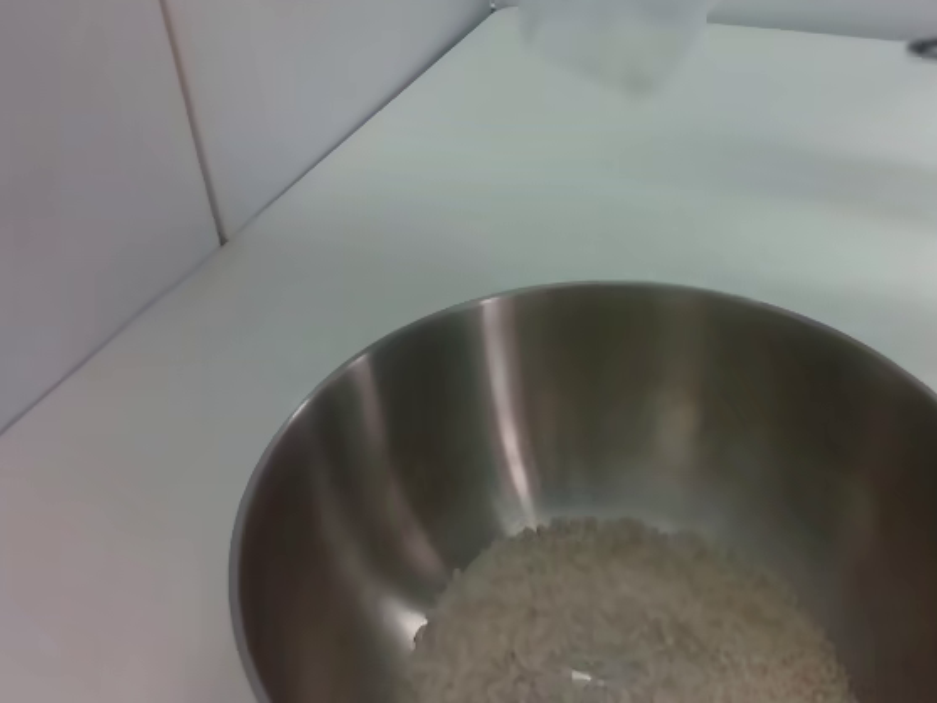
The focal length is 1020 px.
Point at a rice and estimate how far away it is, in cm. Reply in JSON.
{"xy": [589, 611], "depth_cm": 36.3}
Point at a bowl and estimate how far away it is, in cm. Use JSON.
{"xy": [717, 416], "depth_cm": 38.4}
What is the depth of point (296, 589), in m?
0.315
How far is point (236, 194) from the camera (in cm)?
58.5
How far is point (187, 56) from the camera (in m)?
0.528
